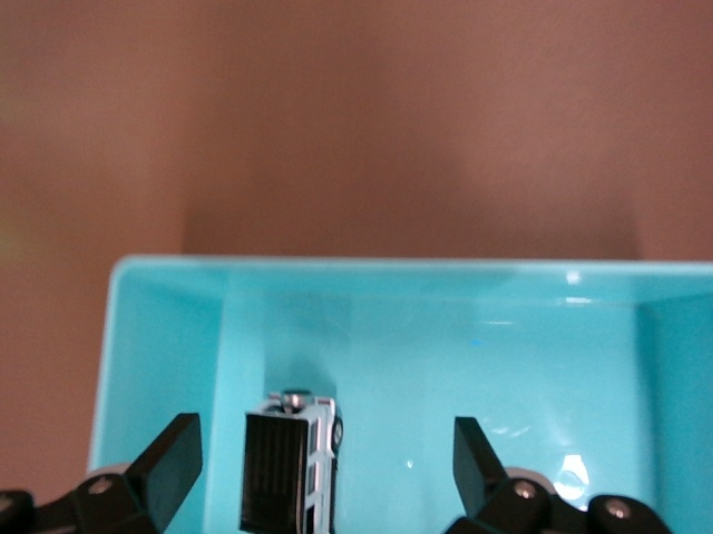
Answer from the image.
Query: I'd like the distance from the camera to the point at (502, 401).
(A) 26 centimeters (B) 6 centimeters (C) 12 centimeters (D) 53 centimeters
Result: (A) 26 centimeters
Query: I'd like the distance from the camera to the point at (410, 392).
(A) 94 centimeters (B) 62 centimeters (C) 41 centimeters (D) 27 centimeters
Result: (D) 27 centimeters
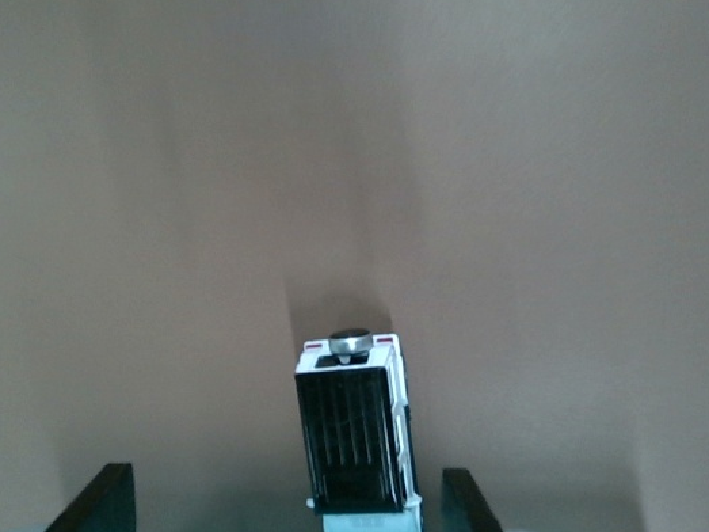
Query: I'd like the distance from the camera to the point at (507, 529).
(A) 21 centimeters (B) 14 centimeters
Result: (A) 21 centimeters
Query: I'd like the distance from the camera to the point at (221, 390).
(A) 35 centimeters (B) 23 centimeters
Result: (B) 23 centimeters
